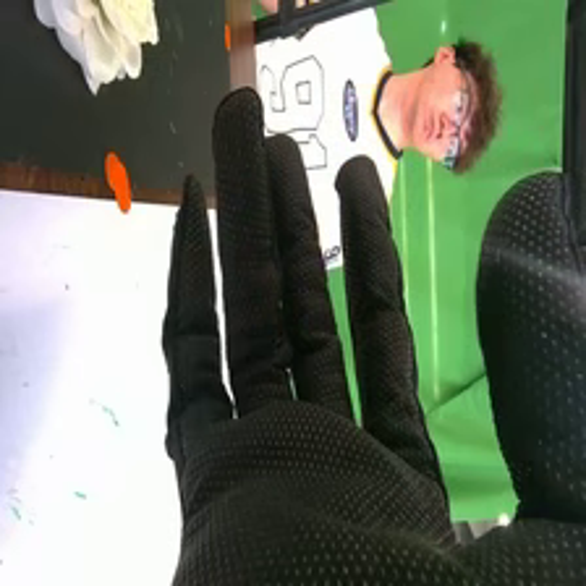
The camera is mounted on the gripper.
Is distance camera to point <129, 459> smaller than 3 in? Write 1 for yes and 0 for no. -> 0
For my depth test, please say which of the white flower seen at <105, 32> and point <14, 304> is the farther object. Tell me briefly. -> The white flower seen at <105, 32> is more distant.
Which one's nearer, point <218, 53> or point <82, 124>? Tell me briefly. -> It's point <82, 124>.
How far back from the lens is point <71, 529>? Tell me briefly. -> Maybe 5.6 in.
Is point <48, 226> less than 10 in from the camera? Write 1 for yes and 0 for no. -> 1
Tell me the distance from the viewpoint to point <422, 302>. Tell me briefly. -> Maybe 46.8 in.
